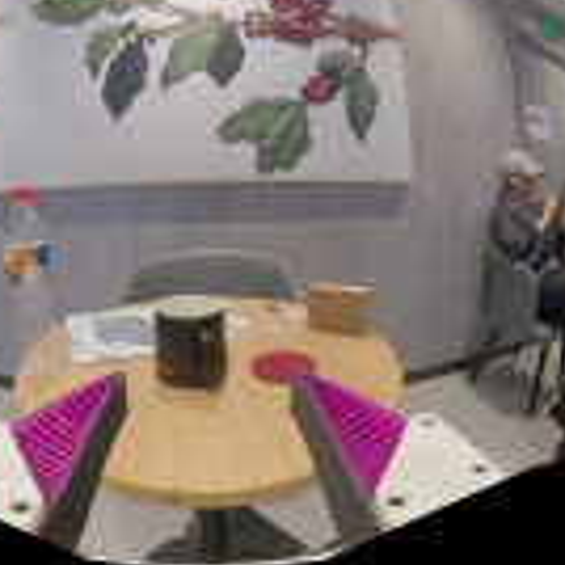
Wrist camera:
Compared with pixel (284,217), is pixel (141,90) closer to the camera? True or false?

true

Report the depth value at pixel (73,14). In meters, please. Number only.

1.1

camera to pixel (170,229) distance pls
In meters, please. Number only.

1.5

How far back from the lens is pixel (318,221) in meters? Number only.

1.6

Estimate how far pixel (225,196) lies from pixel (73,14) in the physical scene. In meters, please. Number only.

1.1

